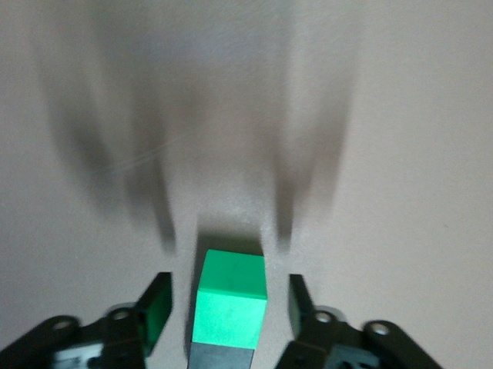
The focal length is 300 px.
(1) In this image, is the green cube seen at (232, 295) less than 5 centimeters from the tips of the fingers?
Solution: yes
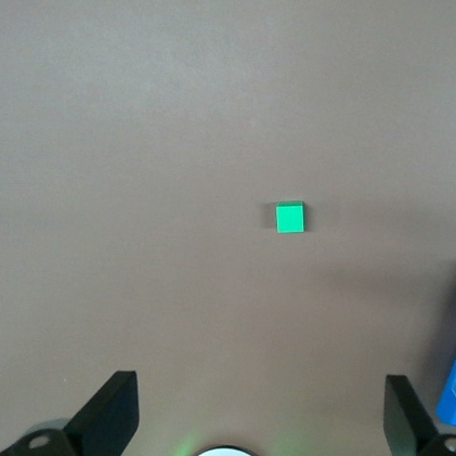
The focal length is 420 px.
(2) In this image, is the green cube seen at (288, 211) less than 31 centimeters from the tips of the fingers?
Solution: no
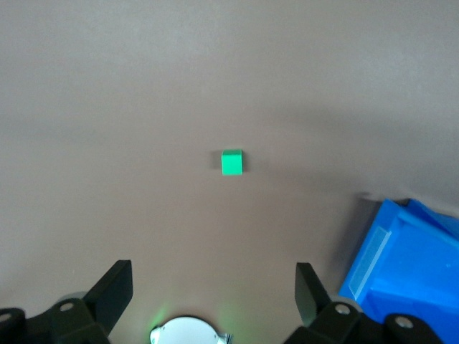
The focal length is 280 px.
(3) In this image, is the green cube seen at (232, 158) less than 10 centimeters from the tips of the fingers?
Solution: no
